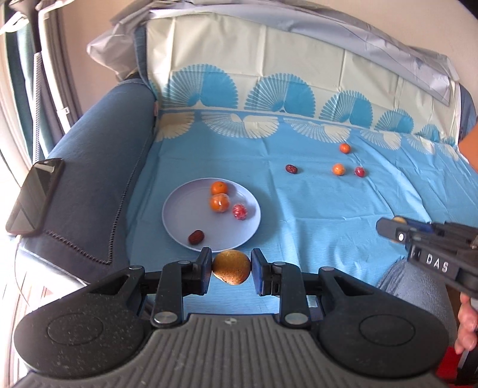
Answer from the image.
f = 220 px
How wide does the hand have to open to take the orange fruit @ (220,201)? ~4.1 centimetres.
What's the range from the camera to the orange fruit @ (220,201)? ~45.6 centimetres.
